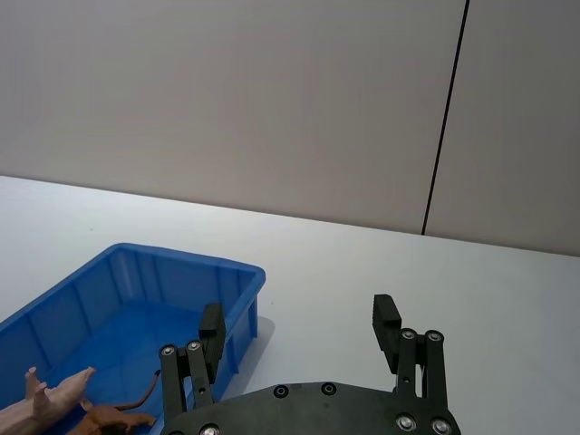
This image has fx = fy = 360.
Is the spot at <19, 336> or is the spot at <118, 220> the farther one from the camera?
the spot at <118, 220>

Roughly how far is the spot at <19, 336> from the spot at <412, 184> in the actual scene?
approximately 48.8 cm

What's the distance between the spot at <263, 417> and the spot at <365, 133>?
approximately 46.4 cm

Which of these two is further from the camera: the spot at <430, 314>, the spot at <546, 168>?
the spot at <546, 168>

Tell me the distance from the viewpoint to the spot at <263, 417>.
approximately 10.2 cm

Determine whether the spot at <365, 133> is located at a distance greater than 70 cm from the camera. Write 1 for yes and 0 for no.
0

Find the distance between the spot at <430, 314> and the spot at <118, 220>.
approximately 48.6 cm

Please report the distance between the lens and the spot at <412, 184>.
approximately 52.4 cm

